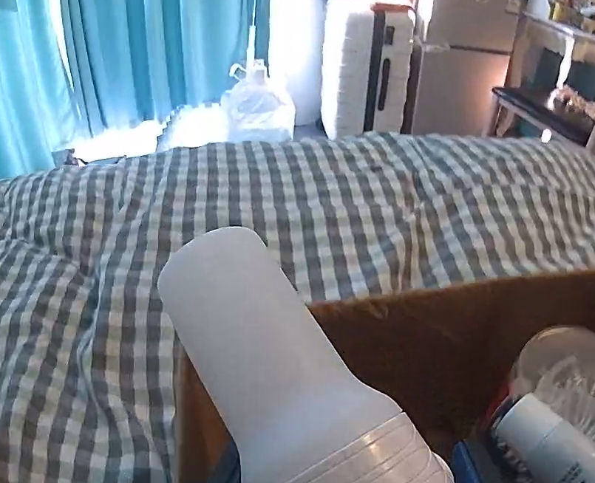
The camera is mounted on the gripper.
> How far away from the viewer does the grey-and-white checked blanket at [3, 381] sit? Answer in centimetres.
Measured from the camera, the grey-and-white checked blanket at [3, 381] is 23.4 cm away.
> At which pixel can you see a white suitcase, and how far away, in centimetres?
[365, 63], 159.5 cm
